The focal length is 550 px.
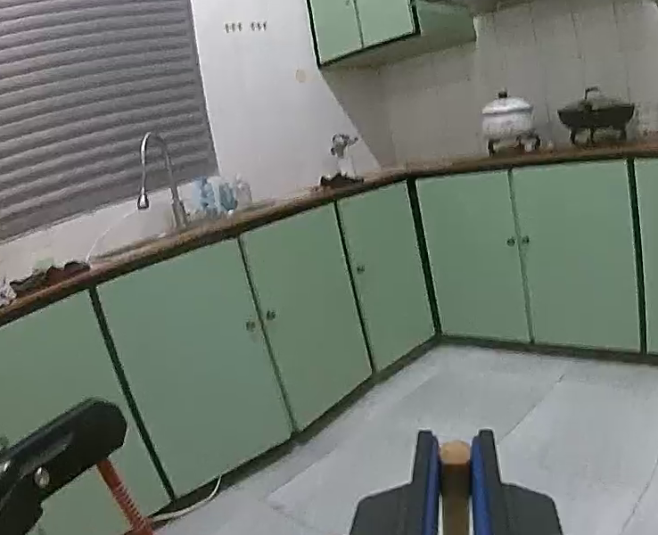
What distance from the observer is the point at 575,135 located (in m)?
1.947

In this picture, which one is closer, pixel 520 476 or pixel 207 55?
pixel 520 476

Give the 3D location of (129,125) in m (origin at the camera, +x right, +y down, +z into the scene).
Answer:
(-0.818, -0.567, 2.047)

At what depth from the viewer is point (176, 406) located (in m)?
1.582

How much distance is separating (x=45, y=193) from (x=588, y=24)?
7.441ft

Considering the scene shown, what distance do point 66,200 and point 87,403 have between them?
1962 millimetres

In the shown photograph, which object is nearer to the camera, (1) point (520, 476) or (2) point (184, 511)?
(1) point (520, 476)

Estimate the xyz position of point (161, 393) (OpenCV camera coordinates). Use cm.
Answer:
(-51.2, 36.0, 155.6)

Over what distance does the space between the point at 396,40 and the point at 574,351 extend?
60.50 inches

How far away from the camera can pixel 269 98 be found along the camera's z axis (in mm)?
2478

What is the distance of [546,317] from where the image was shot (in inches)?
78.23

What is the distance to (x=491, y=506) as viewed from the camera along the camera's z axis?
0.287 feet

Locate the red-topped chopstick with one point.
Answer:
(136,517)

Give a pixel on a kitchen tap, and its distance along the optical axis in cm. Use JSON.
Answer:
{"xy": [177, 208], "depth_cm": 202.9}

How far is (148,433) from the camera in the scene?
1526 millimetres

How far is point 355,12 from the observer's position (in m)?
2.364

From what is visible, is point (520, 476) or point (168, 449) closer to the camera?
point (520, 476)

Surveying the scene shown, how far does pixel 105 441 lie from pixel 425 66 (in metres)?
2.805

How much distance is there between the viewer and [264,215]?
178.8 centimetres
